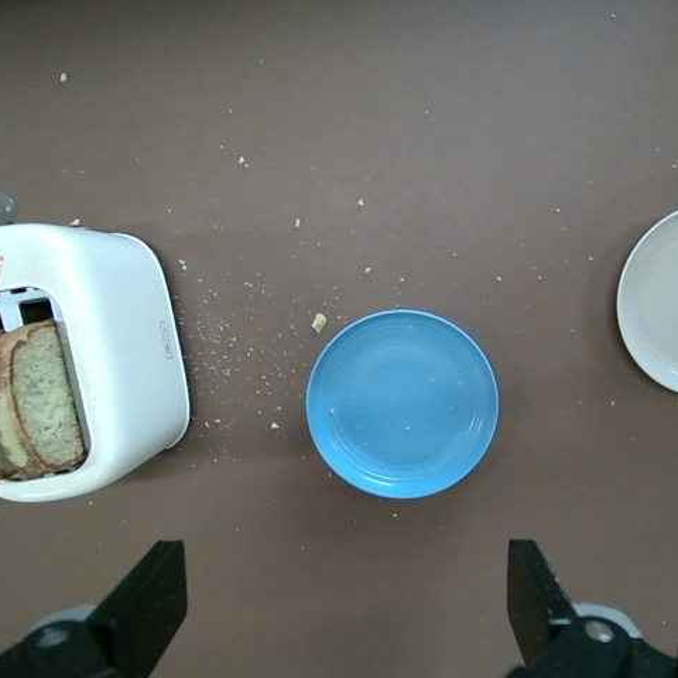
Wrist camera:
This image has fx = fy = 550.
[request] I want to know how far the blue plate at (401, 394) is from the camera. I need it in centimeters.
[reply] Roughly 58.2 centimeters from the viewpoint.
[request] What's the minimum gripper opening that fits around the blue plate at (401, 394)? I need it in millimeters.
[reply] 198 millimeters
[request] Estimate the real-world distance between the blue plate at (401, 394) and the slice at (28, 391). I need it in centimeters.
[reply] 33.5 centimeters
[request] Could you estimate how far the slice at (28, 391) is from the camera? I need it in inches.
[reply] That's 15.4 inches.
